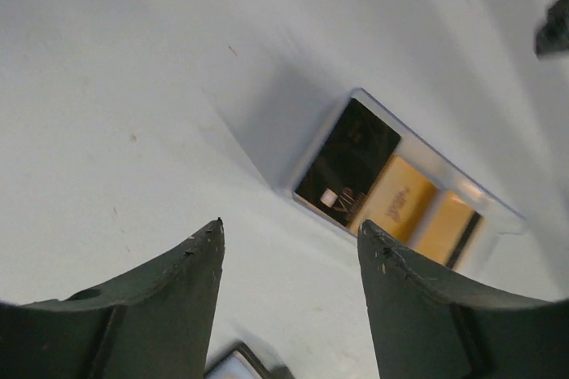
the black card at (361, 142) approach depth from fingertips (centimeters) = 11.6
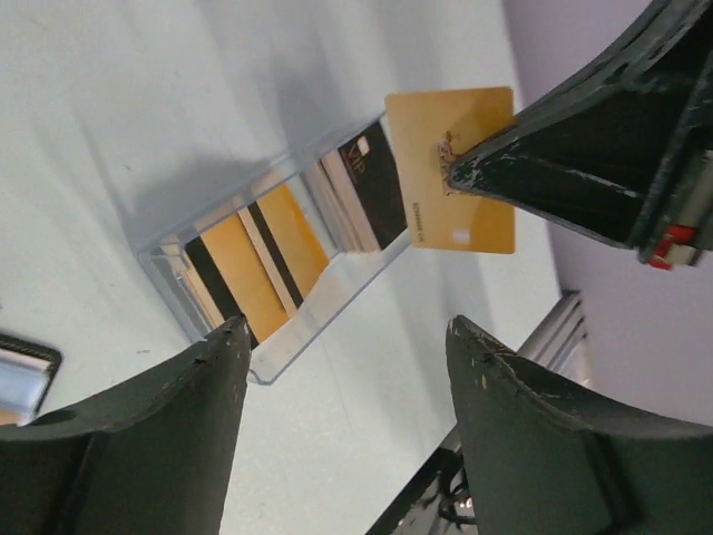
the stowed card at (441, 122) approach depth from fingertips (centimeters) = 10.5
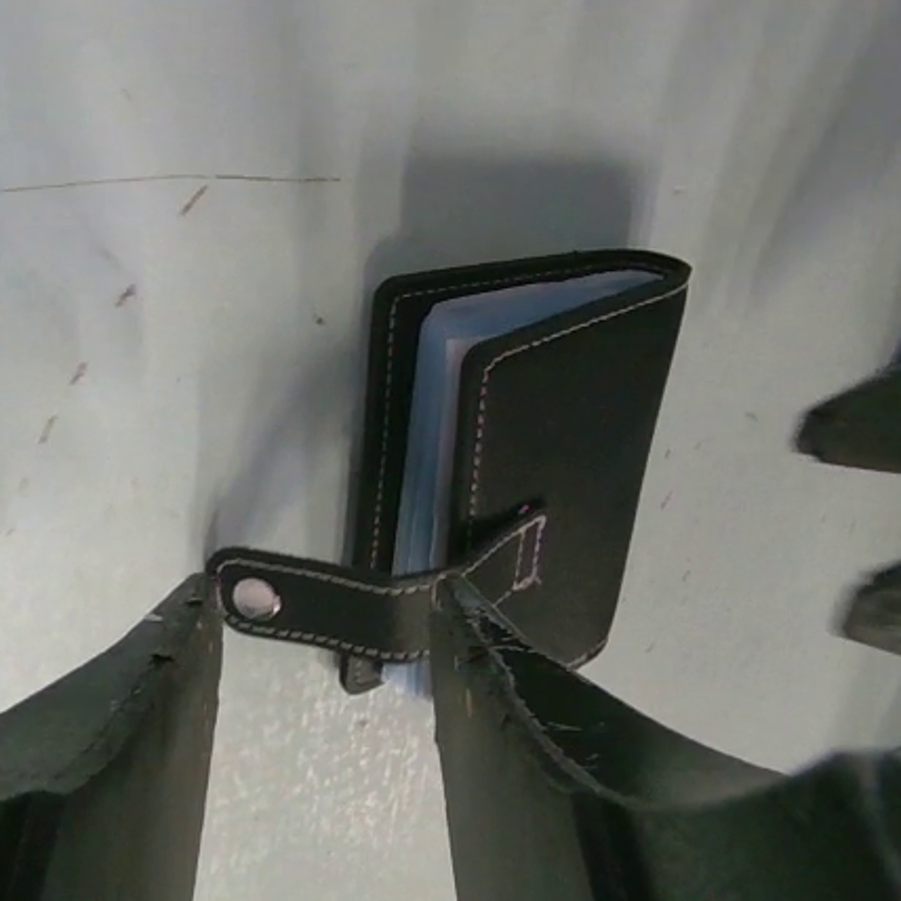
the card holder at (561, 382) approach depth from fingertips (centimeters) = 5.1
